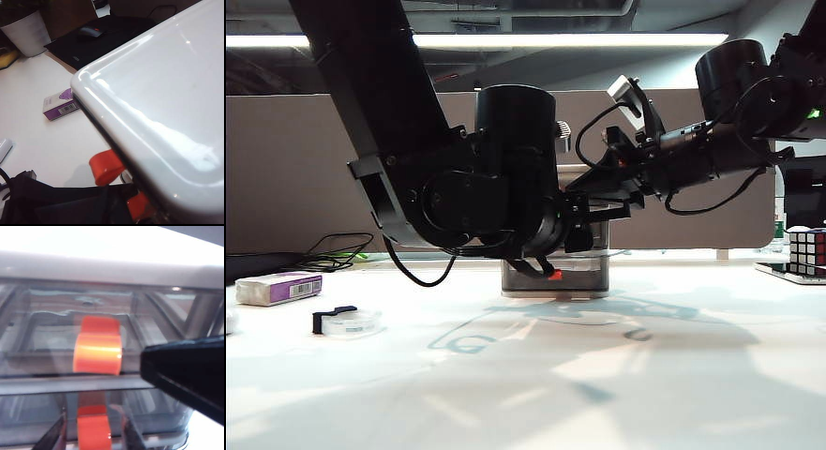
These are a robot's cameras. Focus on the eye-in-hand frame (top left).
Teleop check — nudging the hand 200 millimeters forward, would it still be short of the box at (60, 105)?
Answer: yes
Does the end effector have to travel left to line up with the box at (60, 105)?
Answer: yes
